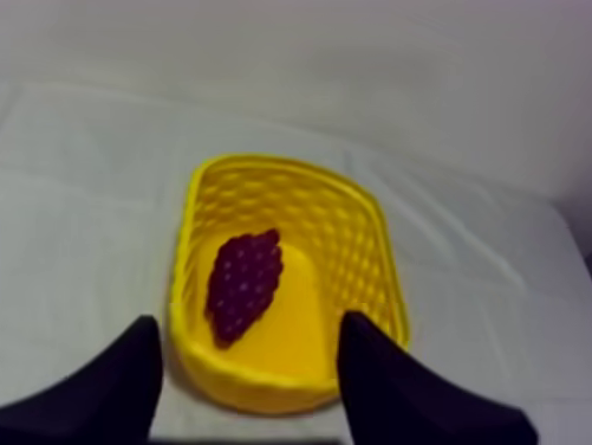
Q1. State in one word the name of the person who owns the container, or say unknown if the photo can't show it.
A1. Unknown

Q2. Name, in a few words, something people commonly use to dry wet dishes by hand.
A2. A dish towel

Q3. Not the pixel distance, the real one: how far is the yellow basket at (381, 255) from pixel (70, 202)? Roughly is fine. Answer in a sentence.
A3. The straight-line distance between the yellow basket at (381, 255) and pixel (70, 202) is 0.33 metres.

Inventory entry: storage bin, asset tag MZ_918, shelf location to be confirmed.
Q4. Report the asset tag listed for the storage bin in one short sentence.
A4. The asset tag of the storage bin is MZ_918.

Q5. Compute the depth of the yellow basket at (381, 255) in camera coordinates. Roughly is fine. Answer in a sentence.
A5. In camera coordinates, the yellow basket at (381, 255) has a depth of 0.42 metres.

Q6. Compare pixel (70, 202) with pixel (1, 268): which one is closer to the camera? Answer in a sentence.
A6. In the comparison between pixel (70, 202) and pixel (1, 268), the closer to the camera is pixel (1, 268).

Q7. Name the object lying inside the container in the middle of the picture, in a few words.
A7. A bunch of purple grapes

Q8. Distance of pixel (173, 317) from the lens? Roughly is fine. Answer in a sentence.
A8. The camera depth at pixel (173, 317) is 0.29 metres.

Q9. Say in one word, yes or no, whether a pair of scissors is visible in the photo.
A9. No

